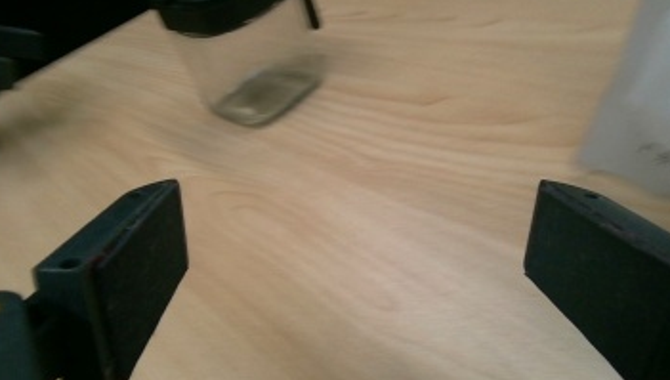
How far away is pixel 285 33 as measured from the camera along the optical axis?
250mm

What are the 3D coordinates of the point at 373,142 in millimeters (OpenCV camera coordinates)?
(21, -26, 231)

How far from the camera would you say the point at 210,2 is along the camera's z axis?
0.214 m

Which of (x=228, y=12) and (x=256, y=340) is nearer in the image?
(x=256, y=340)

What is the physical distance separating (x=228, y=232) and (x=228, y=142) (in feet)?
0.260

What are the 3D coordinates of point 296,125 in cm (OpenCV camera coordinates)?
(-2.4, -4.1, 26.0)

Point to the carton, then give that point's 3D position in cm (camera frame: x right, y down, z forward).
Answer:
(667, 90), at (11.4, -3.4, 14.4)

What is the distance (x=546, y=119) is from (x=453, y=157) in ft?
0.177

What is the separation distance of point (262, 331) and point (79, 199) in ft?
0.547

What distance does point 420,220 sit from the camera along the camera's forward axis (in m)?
0.184

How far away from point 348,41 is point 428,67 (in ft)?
0.279

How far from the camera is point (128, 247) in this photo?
71 millimetres

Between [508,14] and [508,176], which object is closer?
[508,176]

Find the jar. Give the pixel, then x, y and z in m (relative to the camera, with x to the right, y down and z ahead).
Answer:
(247, 37), at (-0.051, -0.088, 0.236)

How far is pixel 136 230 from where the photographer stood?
0.075 m

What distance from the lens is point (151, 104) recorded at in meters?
0.326

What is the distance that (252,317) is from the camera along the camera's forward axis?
0.543ft

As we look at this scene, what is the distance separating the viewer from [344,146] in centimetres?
23.4

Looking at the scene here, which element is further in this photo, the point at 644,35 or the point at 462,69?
the point at 462,69
